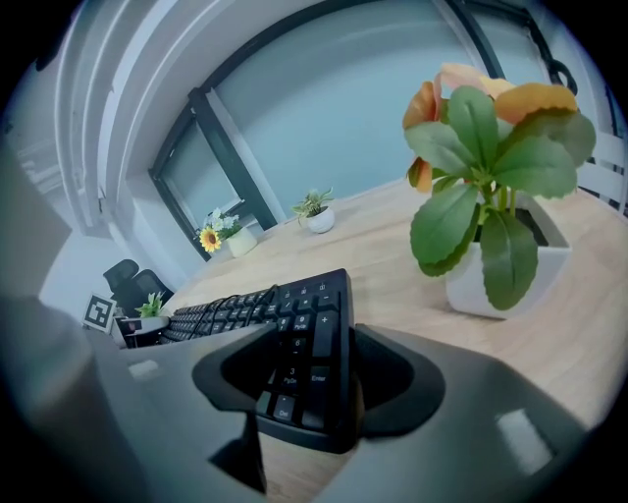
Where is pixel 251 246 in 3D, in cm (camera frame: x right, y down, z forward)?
(-21.8, -1.0, 48.2)

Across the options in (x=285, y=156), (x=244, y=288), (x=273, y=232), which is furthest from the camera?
(x=285, y=156)

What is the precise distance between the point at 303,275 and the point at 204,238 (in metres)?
0.429

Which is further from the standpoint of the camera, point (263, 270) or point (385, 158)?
point (385, 158)

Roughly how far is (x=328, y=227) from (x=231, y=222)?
29.5 centimetres

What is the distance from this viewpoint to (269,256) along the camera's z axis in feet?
1.168

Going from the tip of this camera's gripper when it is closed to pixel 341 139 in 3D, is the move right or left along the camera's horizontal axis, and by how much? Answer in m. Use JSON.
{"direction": "right", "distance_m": 0.139}

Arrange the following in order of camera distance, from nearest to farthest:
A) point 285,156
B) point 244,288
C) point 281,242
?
point 244,288 → point 281,242 → point 285,156

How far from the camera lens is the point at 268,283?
25.2 centimetres

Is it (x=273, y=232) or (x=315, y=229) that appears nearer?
(x=315, y=229)

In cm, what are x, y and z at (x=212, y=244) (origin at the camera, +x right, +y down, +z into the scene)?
(-35.6, -1.7, 45.2)

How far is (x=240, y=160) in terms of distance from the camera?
2.569 ft

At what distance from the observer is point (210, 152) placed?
775 mm

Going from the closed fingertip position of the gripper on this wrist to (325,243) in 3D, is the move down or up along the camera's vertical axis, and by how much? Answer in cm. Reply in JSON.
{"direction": "up", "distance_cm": 6.4}

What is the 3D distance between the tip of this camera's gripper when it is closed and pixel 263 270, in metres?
0.225

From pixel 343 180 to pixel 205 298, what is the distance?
800mm

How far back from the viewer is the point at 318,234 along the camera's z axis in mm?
327

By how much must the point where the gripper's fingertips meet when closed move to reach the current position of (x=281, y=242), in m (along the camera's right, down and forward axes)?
(-0.090, -0.072, 0.301)

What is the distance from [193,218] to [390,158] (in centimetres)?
158.7

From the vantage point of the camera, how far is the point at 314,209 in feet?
0.966

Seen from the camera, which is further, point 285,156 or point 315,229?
point 285,156

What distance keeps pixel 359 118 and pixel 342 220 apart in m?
0.639

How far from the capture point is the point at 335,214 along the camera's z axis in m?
0.383

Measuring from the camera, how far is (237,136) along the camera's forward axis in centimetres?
71.3

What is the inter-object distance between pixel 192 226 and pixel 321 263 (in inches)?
58.87

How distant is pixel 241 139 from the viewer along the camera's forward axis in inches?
28.62

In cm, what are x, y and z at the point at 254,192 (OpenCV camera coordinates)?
(-38.2, -35.5, 85.5)
